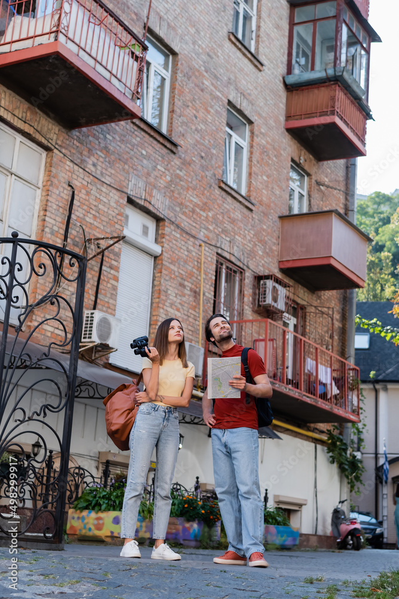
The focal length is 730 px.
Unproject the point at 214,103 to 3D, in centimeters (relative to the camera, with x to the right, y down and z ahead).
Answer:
(30, -396, 1480)

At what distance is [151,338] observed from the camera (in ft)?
41.6

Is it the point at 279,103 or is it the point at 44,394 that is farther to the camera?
the point at 279,103

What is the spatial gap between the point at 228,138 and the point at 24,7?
240 inches

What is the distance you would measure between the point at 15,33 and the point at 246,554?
750 cm

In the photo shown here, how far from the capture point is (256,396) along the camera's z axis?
5.82 m

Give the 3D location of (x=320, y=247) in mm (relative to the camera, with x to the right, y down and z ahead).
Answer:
(2726, -1181, 16516)

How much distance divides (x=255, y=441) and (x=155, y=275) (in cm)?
722

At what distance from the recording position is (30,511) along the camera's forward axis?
8477mm

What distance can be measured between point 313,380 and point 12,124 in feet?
31.2

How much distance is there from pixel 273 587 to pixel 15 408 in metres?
2.48

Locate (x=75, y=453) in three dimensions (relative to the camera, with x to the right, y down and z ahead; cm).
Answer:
(-178, 221, 1051)

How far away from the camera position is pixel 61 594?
3613 millimetres

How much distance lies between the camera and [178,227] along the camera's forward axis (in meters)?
13.4

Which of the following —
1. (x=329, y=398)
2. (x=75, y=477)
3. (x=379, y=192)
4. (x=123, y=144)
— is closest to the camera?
(x=75, y=477)

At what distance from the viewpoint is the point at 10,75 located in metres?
9.84

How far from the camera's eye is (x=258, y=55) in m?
16.7

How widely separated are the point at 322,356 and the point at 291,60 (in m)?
7.41

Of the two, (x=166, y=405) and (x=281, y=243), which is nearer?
(x=166, y=405)

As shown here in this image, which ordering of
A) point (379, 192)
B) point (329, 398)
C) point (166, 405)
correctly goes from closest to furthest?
1. point (166, 405)
2. point (329, 398)
3. point (379, 192)

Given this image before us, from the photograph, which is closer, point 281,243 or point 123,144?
point 123,144

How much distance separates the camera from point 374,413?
3534cm

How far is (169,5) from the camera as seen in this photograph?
13.6 meters
